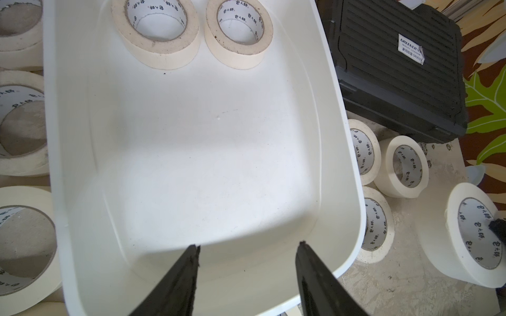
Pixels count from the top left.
**Is the gripper to the right or left of the art tape roll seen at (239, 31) in the image?**
Right.

**Along the camera's axes, how far is it from the smooth white plastic tub seen at (206, 154) to the art tape roll seen at (239, 31) in each of left/right, up/down and forward/back? Measure in centimetres.**
Right: 4.9 cm, up: 21.5 cm and forward: 5.4 cm.

